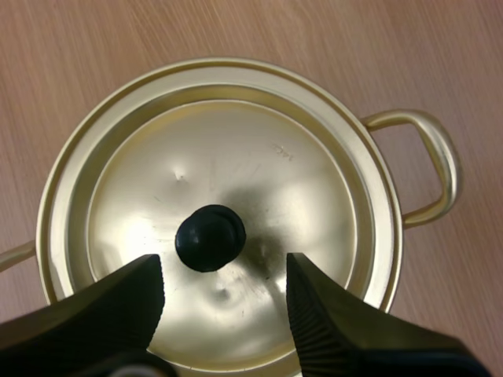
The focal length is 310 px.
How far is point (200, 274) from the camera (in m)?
0.145
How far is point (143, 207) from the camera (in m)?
0.152
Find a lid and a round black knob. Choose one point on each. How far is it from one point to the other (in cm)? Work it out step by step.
Lid: at (236, 133), depth: about 15.1 cm
Round black knob: at (210, 239), depth: about 11.5 cm
Gap in the image plane: about 4.7 cm
Depth gap = 15.1 - 11.5 = 3.6 cm
Total distance = sqrt(gap in the image plane^2 + depth gap^2) = sqrt(4.7^2 + 3.6^2) = 5.9 cm
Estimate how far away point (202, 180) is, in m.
0.150
